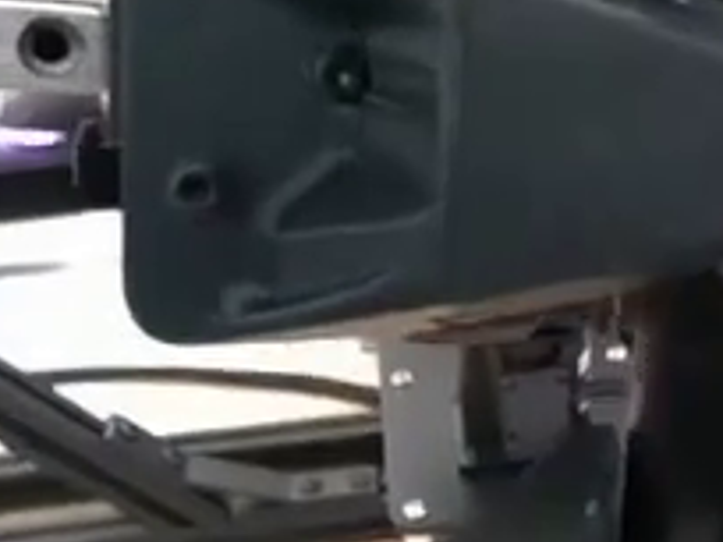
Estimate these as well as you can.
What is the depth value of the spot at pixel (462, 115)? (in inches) 3 in.
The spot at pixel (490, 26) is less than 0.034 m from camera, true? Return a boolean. False
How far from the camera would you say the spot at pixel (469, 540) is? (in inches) 3 in.
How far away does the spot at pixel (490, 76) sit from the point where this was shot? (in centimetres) 8 cm.
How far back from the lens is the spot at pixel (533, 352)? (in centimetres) 46 cm.
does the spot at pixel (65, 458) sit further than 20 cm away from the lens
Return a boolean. True
